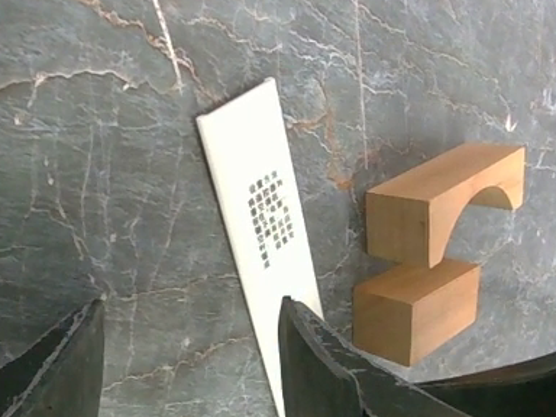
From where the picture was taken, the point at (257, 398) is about 20.0 cm away.
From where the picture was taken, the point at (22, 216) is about 12.9 cm away.
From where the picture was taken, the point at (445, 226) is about 22.2 cm away.
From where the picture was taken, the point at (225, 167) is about 17.1 cm away.
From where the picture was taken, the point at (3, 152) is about 12.4 cm away.
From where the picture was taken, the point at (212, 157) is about 16.6 cm away.
